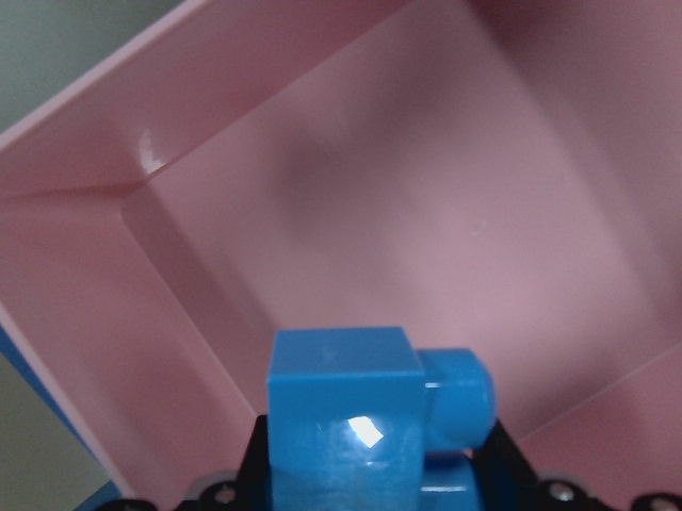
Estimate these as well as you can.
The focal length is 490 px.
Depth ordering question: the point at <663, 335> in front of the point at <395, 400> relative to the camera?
No
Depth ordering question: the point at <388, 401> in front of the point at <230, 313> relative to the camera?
Yes
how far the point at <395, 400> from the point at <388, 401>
0.2cm
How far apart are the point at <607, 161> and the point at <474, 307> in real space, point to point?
10.0cm
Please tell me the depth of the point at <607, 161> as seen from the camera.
24.9cm
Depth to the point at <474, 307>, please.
25.8cm
